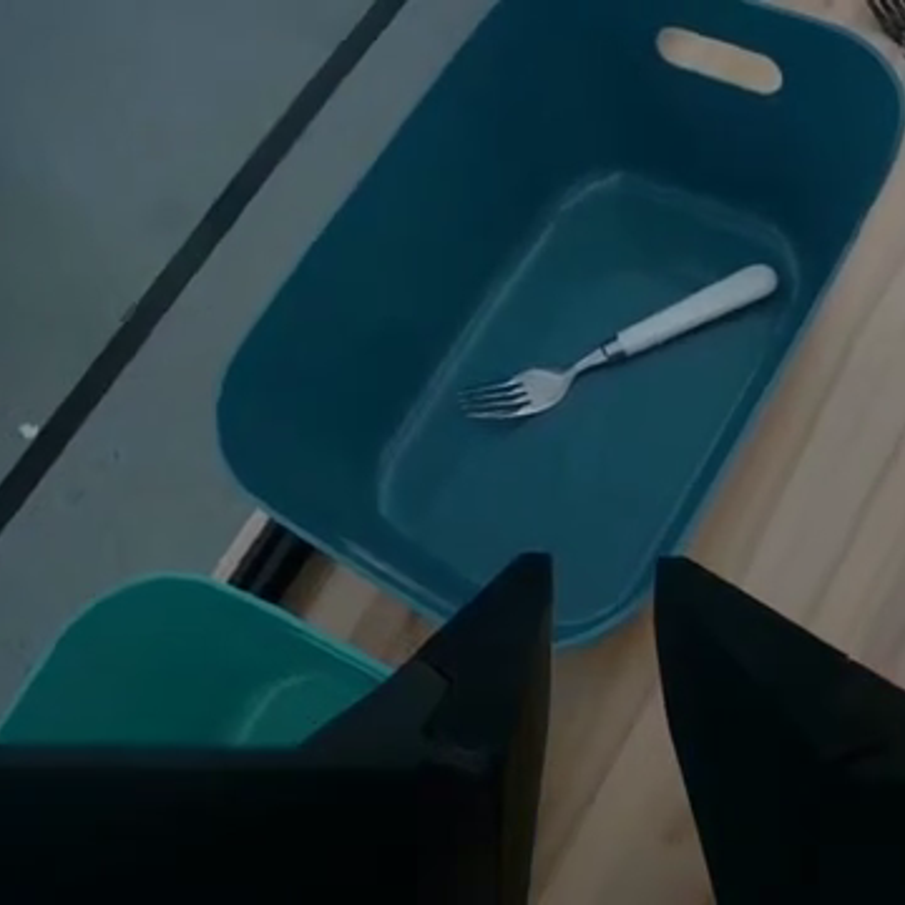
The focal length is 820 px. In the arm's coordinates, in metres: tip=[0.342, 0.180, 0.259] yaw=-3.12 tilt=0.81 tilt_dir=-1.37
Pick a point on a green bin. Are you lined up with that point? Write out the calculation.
Green bin: at (174, 667)
Going straight down, the gripper lands at: (689, 766)
Gap right in the picture ≈ -0.201 m
Gap up in the picture ≈ 0.036 m
Picture right, in the arm's axes = (cos(yaw), sin(yaw)) = (cos(-3.12), sin(-3.12)) = (-1.000, -0.022)
Picture up, in the arm's axes = (-sin(yaw), cos(yaw)) = (0.022, -1.000)
Move = gap right × picture right + gap up × picture up = -0.201 × (-1.000, -0.022) + 0.036 × (0.022, -1.000) = (0.202, -0.032) m
New position = tip + move = (0.342, 0.180) + (0.202, -0.032) = (0.544, 0.148) m
Distance to move = √(0.202² + (-0.032)²) = 0.205 m
Lined up (within 0.02 m)? 0.205 ≥ 0.02, so no
